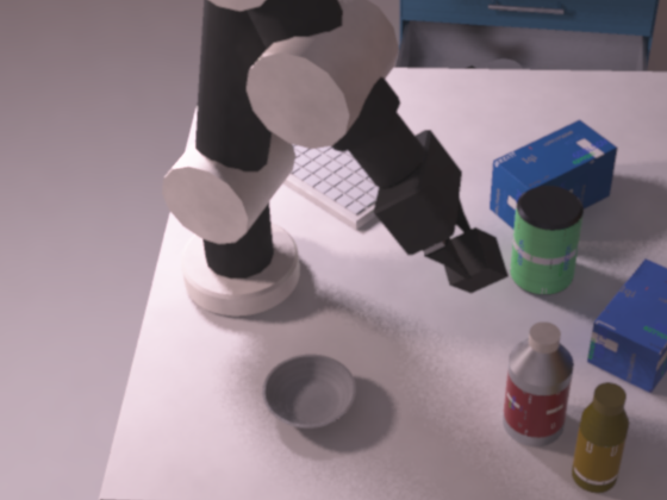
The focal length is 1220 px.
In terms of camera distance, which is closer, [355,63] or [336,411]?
[355,63]

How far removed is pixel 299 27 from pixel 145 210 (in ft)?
5.397

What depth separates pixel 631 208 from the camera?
4.955 ft

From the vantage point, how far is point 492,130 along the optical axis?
1631 millimetres

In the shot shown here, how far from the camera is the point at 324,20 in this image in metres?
1.101

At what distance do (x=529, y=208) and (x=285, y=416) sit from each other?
13.97 inches

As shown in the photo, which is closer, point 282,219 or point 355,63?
point 355,63

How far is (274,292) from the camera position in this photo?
1388 mm

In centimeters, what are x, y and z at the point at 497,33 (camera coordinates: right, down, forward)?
(36.8, -48.6, 273.6)

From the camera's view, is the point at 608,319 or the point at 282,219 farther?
the point at 282,219

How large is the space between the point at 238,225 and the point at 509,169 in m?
0.352

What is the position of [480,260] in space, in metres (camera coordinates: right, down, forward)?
(0.148, 0.010, 1.229)

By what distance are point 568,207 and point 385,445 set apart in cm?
33.8

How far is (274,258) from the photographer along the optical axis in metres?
1.415

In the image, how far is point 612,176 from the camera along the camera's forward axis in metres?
1.505

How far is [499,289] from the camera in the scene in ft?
4.648

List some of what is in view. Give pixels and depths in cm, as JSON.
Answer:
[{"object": "bottle", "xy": [600, 439], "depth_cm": 115.2}, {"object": "box", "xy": [554, 166], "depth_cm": 145.1}, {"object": "bowl", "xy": [309, 391], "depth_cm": 131.0}]

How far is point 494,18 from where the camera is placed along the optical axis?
263.8cm
